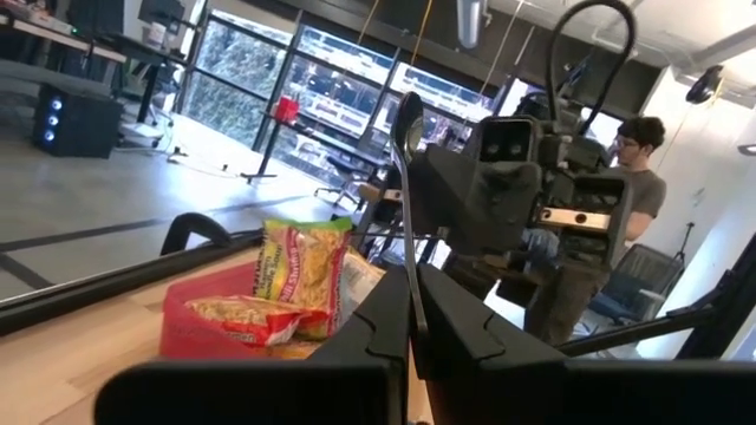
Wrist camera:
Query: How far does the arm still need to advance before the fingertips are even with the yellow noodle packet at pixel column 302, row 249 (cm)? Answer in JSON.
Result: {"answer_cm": 30.2}
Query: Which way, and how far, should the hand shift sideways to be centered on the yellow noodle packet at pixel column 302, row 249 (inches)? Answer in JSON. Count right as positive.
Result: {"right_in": -3.9}
